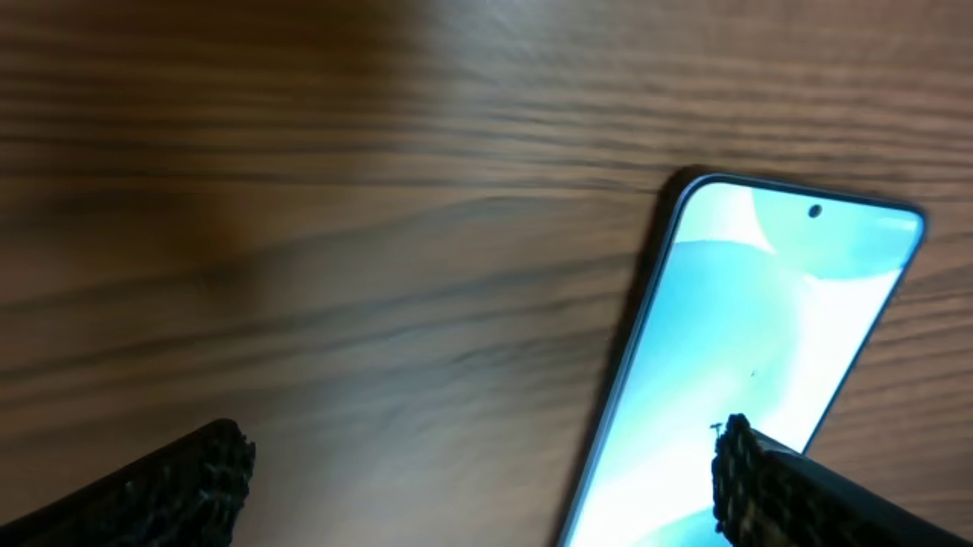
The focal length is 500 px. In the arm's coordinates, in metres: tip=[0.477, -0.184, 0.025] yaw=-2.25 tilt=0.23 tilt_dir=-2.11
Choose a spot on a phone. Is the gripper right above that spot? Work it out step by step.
Phone: pixel (785, 256)
Where the gripper would land: (451, 347)
Offset right in the picture ~ 0.084 m
Offset up in the picture ~ 0.023 m
Picture right, in the arm's axes = (cos(yaw), sin(yaw)) = (cos(-2.25), sin(-2.25)) = (-0.628, -0.778)
Picture up, in the arm's axes = (-sin(yaw), cos(yaw)) = (0.778, -0.628)
Move = offset right * picture right + offset up * picture up = 0.084 * (-0.628, -0.778) + 0.023 * (0.778, -0.628) = (-0.035, -0.080) m
Goal = tip + move = (0.477, -0.184) + (-0.035, -0.080) = (0.442, -0.264) m
Length of the move = sqrt((-0.035)**2 + (-0.080)**2) = 0.087 m
Lined up (within 0.02 m)? 0.087 >= 0.02, so no
